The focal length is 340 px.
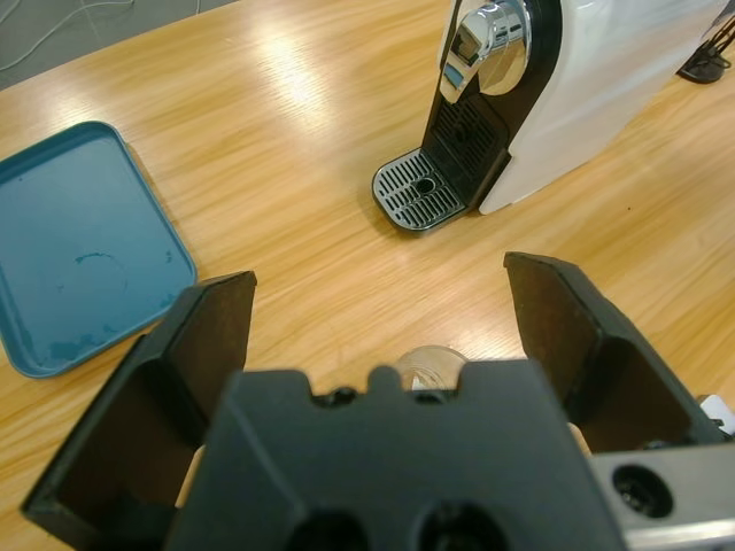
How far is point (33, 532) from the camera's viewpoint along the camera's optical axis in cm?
25.8

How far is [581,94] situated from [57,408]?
47.6 cm

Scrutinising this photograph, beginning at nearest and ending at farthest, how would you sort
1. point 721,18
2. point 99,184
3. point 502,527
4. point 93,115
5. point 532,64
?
point 502,527 → point 532,64 → point 721,18 → point 99,184 → point 93,115

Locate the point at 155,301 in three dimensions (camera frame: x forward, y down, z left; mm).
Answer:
(317, 4, 204)

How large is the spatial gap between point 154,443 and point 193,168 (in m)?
0.364

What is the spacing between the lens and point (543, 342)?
3.80 inches

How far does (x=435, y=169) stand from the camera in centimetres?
35.3

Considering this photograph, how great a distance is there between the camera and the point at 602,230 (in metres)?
0.380

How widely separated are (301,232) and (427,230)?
0.129 meters

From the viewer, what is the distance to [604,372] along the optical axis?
7.8 centimetres

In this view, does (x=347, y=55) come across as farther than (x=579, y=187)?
Yes

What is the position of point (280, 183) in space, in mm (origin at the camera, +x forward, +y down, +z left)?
(365, -123, 101)

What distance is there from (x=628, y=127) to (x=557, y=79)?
0.319m

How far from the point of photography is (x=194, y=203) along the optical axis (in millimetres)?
350

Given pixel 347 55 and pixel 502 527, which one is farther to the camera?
pixel 347 55

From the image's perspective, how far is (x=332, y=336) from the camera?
32.3 cm

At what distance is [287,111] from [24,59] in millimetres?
1725

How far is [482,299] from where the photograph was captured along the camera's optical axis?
34.6 cm

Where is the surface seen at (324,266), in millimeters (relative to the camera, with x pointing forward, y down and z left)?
(342, -31, 51)

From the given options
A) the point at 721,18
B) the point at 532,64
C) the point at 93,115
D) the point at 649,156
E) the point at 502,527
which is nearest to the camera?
the point at 502,527

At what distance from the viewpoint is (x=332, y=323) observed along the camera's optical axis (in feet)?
1.071

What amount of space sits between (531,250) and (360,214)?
187 mm

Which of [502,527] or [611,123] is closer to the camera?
[502,527]
